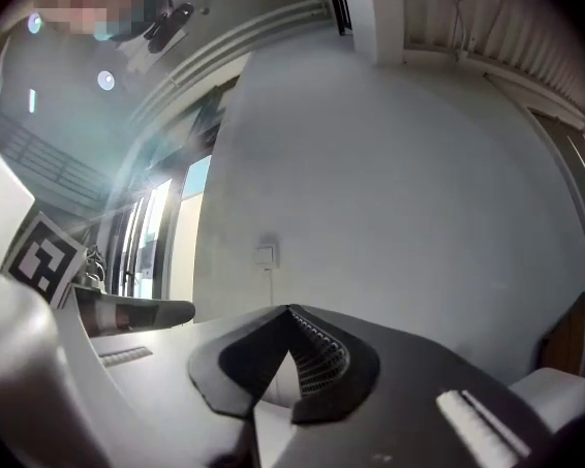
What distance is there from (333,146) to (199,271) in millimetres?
789

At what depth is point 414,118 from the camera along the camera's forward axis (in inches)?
18.99

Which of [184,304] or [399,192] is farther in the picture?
[399,192]

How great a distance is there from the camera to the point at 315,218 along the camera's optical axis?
0.526 metres

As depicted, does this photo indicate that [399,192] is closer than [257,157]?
Yes

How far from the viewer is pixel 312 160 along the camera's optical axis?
58.7 centimetres

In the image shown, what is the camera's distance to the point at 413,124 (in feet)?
1.573

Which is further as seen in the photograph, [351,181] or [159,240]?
[159,240]

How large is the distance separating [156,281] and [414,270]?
182.3cm

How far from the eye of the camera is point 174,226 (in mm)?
1265

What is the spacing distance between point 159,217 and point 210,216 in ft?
3.963

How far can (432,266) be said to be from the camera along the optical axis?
0.366 metres

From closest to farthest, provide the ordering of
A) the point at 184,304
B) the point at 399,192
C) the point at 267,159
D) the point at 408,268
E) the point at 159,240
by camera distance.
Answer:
the point at 184,304 → the point at 408,268 → the point at 399,192 → the point at 267,159 → the point at 159,240

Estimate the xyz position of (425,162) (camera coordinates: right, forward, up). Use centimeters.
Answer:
(48.7, 43.6, 25.9)

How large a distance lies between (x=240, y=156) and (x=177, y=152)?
1.639 meters

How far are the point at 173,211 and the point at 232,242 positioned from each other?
46.85 inches

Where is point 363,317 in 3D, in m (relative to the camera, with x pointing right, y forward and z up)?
(0.205, 0.400, -0.244)

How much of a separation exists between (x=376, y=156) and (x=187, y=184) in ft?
5.448

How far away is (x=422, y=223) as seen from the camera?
1.324ft

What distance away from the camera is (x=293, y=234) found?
54.0cm

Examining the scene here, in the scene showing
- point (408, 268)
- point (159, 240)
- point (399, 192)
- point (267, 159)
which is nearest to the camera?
point (408, 268)

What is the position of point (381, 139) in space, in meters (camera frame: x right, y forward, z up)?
(0.357, 0.512, 0.373)

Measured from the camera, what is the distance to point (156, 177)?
1.618 metres
